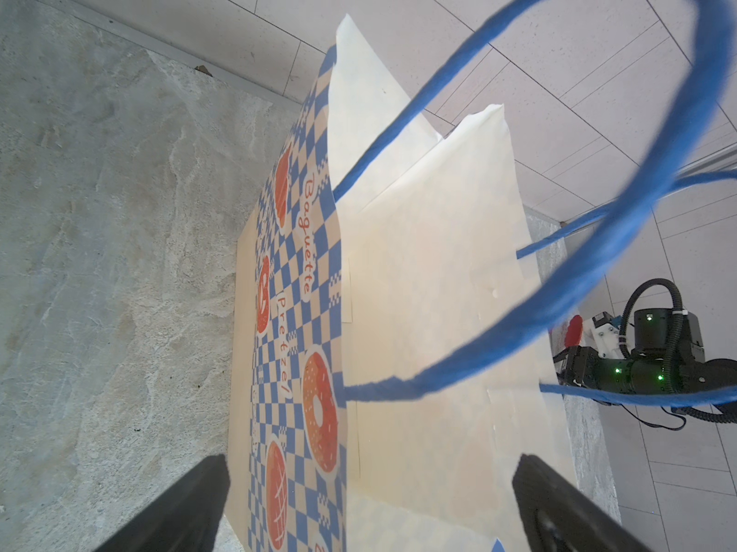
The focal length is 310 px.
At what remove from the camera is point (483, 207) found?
0.727 feet

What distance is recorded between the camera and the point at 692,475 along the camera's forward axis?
60.5 cm

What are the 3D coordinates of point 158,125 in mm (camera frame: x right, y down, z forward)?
(-241, -161, 368)

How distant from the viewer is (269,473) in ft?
0.59

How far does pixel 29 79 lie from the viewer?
0.32m

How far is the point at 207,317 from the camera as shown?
0.34m

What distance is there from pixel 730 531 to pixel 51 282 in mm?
1110

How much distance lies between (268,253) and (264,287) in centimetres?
2.2

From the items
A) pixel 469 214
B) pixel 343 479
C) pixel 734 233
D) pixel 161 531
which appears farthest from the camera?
pixel 734 233

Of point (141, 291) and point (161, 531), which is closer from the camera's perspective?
point (161, 531)

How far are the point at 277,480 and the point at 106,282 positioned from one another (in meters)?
0.26

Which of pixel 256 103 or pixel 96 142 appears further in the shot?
pixel 256 103

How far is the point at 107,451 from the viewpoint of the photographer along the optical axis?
10.50 inches

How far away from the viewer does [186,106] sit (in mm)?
392

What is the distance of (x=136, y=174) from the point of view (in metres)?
0.34

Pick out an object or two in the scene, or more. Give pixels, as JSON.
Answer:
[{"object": "paper bag", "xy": [423, 286]}, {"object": "blue cord handles", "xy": [519, 329]}]

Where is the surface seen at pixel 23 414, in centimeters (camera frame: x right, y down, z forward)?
(-27.7, 10.4, 24.9)

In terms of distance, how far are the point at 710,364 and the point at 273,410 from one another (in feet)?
1.85
